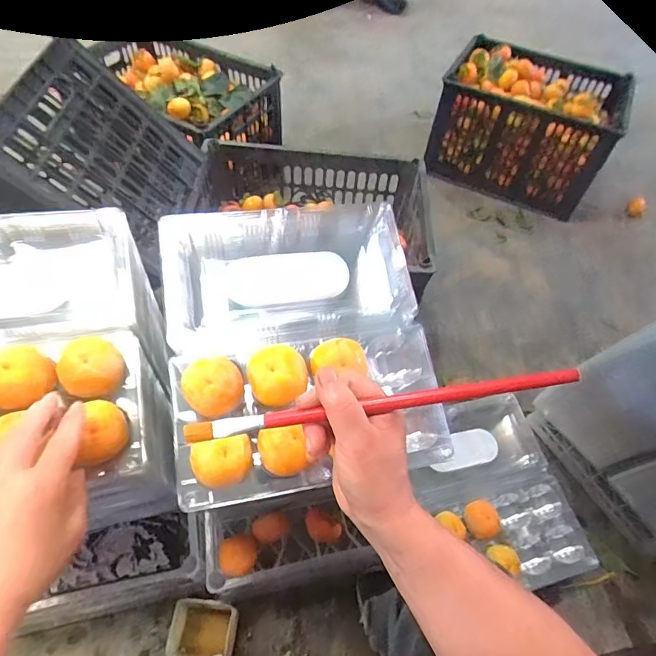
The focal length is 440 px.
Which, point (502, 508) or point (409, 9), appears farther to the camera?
point (409, 9)

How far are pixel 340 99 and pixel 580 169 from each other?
0.856m

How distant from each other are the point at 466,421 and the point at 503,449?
0.080 m

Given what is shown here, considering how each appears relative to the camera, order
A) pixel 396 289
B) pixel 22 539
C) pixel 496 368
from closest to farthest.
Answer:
1. pixel 22 539
2. pixel 396 289
3. pixel 496 368

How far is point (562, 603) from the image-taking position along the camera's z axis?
0.747 metres

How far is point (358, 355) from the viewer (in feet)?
1.378

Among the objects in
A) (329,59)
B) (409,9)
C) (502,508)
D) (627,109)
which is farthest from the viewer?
(409,9)

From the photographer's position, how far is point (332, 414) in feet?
0.954

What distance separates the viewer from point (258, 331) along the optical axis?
1.637ft

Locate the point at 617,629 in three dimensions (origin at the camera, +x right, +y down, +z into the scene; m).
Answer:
(0.489, 0.510, 0.744)

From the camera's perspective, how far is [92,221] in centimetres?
50.3

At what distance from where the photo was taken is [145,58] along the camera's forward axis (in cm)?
124.7

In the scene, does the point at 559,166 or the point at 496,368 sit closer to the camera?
the point at 496,368

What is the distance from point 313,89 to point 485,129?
68.0 centimetres

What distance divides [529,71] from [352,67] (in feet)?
2.262

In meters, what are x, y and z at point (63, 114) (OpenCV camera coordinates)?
(-0.393, -0.317, 0.653)

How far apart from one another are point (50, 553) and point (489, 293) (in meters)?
1.028

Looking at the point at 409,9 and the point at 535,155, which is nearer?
the point at 535,155

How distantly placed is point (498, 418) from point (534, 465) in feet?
0.312

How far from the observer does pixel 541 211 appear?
51.77 inches

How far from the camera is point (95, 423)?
1.270ft

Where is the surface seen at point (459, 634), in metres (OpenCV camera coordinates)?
(0.090, 0.209, 0.300)

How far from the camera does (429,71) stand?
157.1cm
